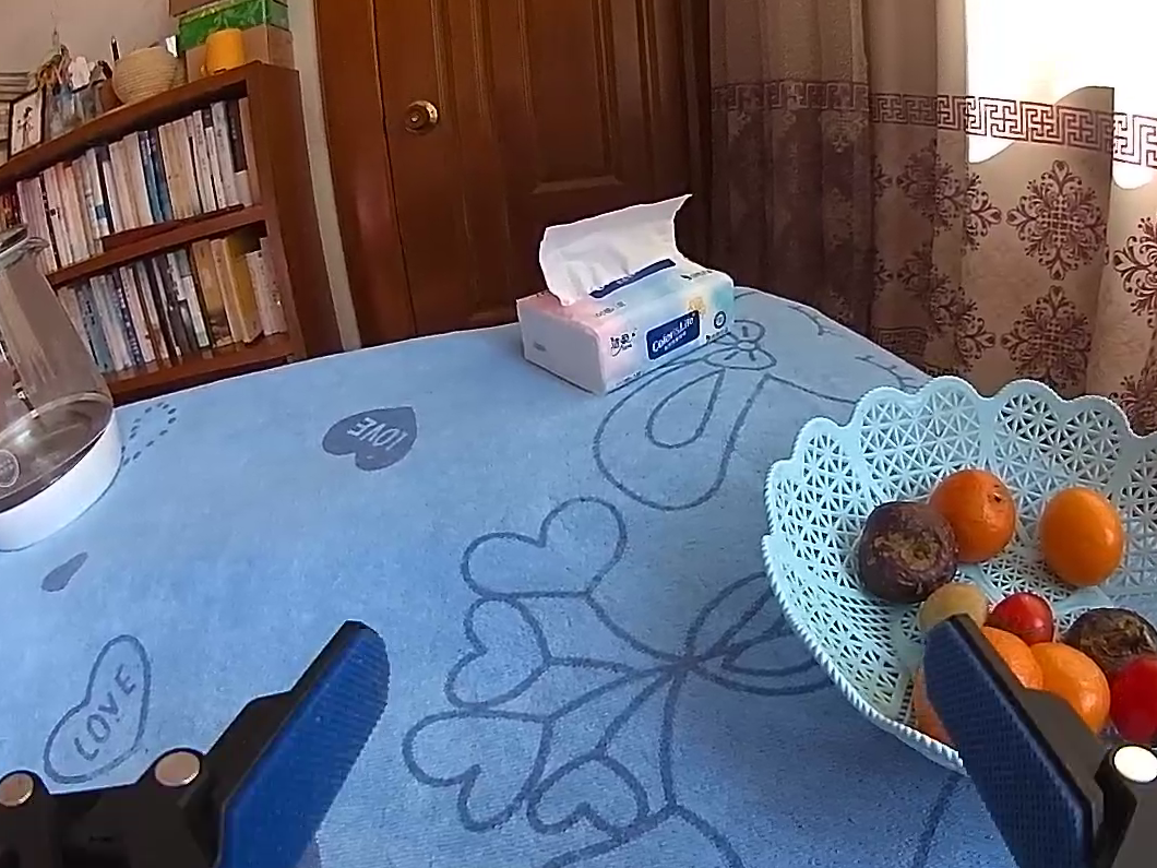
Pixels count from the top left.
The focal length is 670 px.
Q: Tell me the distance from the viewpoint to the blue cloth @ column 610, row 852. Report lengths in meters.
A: 0.17 m.
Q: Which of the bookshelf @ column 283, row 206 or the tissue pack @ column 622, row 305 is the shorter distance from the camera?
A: The tissue pack.
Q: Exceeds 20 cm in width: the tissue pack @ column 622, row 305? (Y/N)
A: N.
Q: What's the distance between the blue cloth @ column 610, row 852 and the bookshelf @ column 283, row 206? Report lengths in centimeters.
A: 121 cm.
